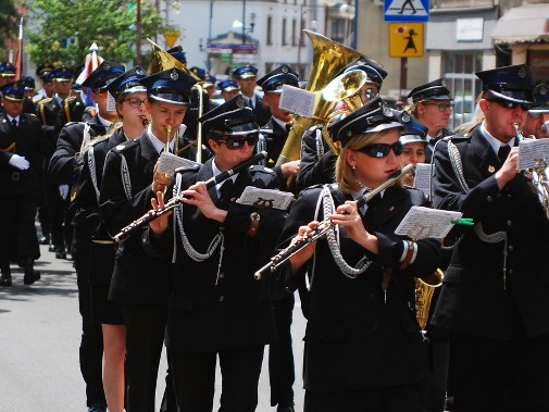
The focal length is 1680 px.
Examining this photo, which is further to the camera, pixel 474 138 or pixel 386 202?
pixel 474 138

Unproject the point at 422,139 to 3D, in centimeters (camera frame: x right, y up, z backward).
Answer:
(69, 31, -786)

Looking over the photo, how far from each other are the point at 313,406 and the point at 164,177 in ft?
4.73

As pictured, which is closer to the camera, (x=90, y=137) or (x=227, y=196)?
(x=227, y=196)

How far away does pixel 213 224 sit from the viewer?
708 centimetres

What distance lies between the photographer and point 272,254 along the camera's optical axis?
702 cm

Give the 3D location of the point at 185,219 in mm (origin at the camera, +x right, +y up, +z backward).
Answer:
(-377, -55, -7120)

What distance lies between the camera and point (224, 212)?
6.85m

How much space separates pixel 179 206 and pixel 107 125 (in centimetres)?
375

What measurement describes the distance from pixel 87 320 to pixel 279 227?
2.81 m

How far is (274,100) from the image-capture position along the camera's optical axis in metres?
11.7

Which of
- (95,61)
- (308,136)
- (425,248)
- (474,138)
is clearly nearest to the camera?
(425,248)

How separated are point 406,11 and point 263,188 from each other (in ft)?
44.4

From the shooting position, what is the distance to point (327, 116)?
8.82 m

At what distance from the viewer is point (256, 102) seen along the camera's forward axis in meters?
14.5

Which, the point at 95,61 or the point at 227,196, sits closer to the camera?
the point at 227,196

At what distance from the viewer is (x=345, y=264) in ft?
19.7

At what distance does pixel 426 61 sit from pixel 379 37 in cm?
269

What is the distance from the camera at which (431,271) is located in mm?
6106

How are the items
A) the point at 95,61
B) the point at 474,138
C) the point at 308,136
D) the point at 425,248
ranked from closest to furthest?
the point at 425,248
the point at 474,138
the point at 308,136
the point at 95,61

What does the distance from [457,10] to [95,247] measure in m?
27.9

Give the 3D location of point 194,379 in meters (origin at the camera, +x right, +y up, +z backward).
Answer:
(-0.34, -0.74, -7.15)

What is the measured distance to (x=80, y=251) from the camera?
935cm
